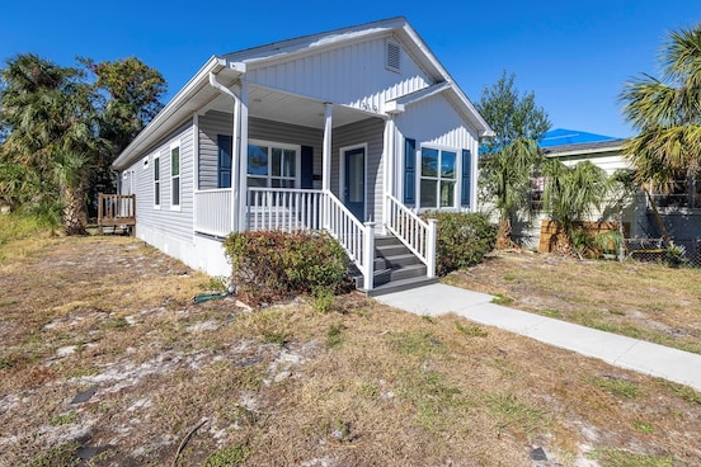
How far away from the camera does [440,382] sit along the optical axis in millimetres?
3003

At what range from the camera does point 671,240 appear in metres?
8.93

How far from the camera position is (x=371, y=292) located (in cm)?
581

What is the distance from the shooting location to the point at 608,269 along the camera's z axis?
812 cm

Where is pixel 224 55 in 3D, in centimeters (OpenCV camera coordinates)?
(-190, -270, 537)

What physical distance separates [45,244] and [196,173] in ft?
25.8

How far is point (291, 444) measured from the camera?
2.25m

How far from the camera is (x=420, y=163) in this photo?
28.5 ft

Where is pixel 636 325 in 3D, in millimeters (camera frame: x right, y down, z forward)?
(3555, 1133, 4510)

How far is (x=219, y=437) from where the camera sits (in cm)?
232

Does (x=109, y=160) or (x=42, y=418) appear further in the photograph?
(x=109, y=160)

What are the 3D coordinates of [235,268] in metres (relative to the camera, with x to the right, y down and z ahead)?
(-1.74, 0.52, 5.52)

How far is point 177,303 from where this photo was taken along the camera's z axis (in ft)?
17.2

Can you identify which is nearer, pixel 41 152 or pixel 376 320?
pixel 376 320

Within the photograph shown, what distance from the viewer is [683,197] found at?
30.2 ft

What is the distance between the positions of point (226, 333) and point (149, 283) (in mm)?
3159

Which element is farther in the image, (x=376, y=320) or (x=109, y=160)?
(x=109, y=160)

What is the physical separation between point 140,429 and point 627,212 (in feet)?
39.4

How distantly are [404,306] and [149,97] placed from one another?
2550 centimetres

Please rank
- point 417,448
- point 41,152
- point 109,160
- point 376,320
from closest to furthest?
point 417,448
point 376,320
point 41,152
point 109,160

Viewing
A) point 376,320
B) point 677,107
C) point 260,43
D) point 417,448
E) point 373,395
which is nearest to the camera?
point 417,448

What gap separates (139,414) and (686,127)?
31.6ft

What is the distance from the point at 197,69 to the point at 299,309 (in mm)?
4415
